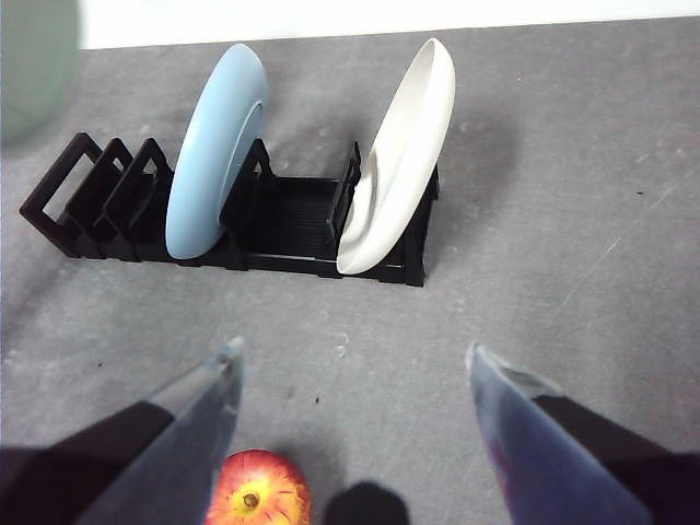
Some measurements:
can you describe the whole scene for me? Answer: a black rack sits on a grey surface, holding a light blue plate and a white plate upright. a red and yellow apple is near the bottom, close to the gripper's two fingers. there's also a blurry pale greenish object in the top left corner.
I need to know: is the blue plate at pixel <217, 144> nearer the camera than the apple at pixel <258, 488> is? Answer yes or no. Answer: no
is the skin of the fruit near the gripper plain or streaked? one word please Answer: streaked
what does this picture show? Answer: it shows a gripper over a grey surface with an apple and a black rack holding a blue plate and a white plate.
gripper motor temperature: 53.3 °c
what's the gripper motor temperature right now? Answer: the gripper motor is at 53.3 °c.
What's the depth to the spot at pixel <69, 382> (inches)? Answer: 17.9 inches
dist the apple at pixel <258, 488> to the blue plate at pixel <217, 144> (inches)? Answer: 9.4 inches
